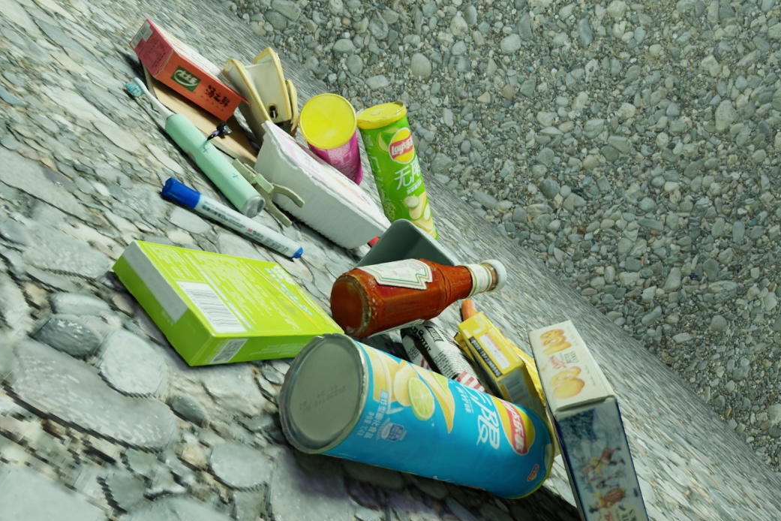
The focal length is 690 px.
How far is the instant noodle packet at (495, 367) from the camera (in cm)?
81.9
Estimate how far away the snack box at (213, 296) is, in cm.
46.4
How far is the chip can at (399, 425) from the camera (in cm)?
45.9
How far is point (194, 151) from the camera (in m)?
0.690
